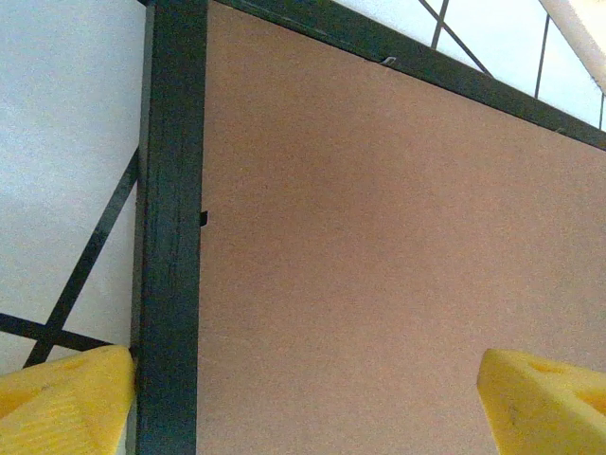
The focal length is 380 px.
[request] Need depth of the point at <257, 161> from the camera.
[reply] about 124 millimetres
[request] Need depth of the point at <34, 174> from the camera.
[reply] about 97 millimetres
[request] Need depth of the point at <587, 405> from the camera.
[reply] about 66 millimetres
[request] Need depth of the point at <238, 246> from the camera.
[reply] about 118 millimetres
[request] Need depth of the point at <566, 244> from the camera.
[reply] about 238 millimetres
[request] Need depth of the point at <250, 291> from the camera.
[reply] about 118 millimetres
